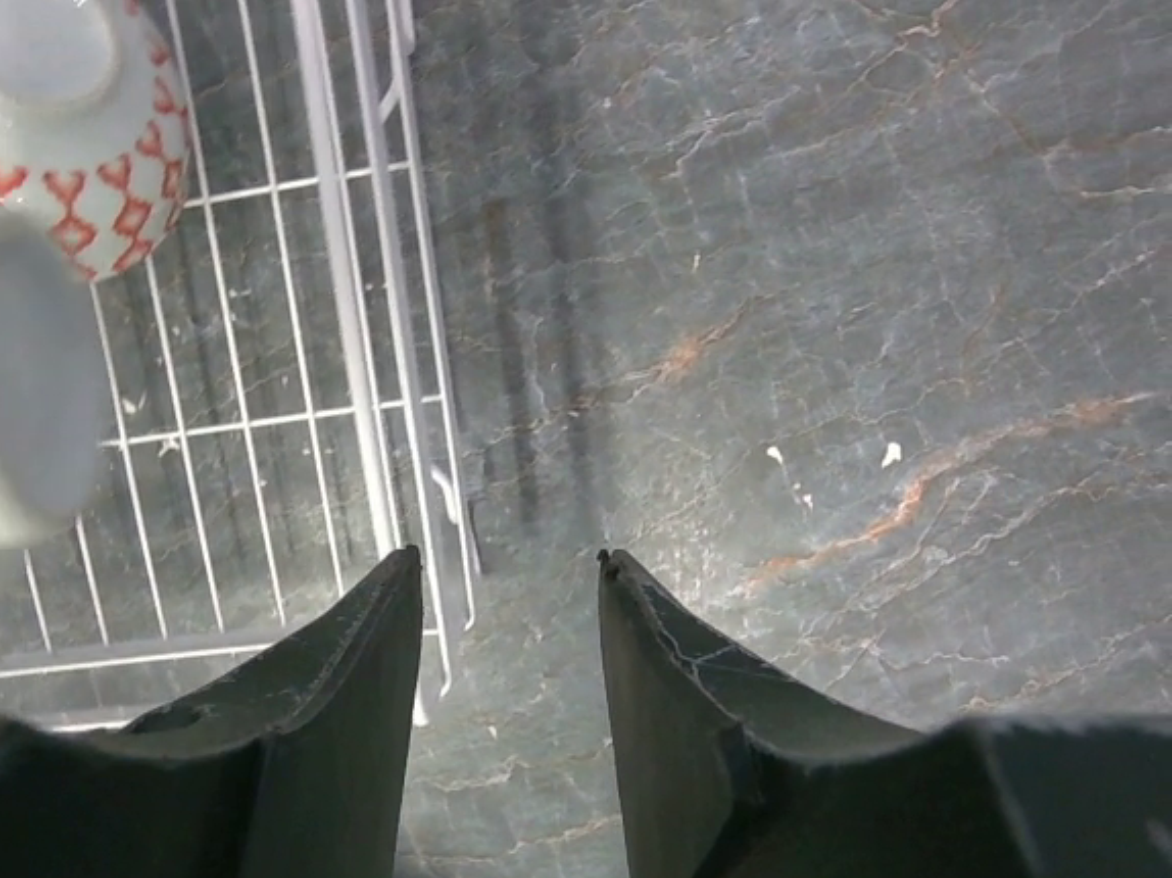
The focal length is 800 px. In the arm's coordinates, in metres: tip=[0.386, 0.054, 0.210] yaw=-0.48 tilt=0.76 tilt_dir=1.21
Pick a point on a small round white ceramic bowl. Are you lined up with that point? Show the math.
Small round white ceramic bowl: at (58, 96)
Where the gripper would land if lowered vertically: (560, 463)
Gap right in the picture ≈ -0.136 m
Gap up in the picture ≈ 0.114 m
Picture right, in the arm's axes = (cos(yaw), sin(yaw)) = (cos(-0.48), sin(-0.48)) = (0.887, -0.462)
Picture up, in the arm's axes = (-sin(yaw), cos(yaw)) = (0.462, 0.887)
Move = gap right × picture right + gap up × picture up = -0.136 × (0.887, -0.462) + 0.114 × (0.462, 0.887) = (-0.068, 0.164) m
New position = tip + move = (0.386, 0.054) + (-0.068, 0.164) = (0.318, 0.218) m
Length of the move = √((-0.068)² + 0.164²) = 0.178 m
Lined up (within 0.02 m)? 0.178 ≥ 0.02, so no
